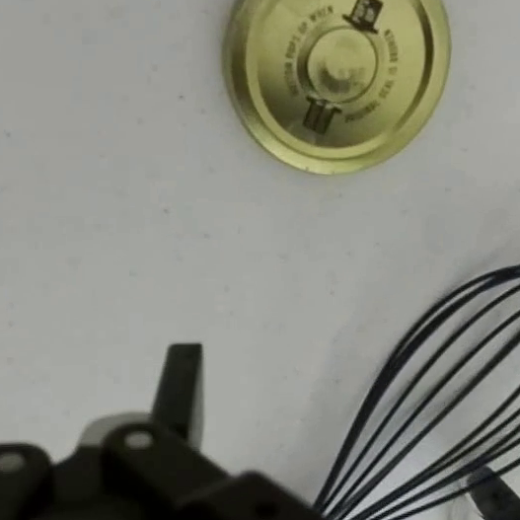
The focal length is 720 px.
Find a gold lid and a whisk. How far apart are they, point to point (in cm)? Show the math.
Gold lid: at (338, 38), depth: about 20.4 cm
Whisk: at (488, 325), depth: about 26.7 cm
Offset in the image plane: about 10.4 cm
Depth offset = 26.7 - 20.4 = 6.3 cm
Straight-line distance = sqrt(offset in the image plane^2 + depth offset^2) = sqrt(10.4^2 + 6.3^2) = 12.2 cm
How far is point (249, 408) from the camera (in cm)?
26.3
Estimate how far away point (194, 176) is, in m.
0.223
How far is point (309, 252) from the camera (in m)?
0.241
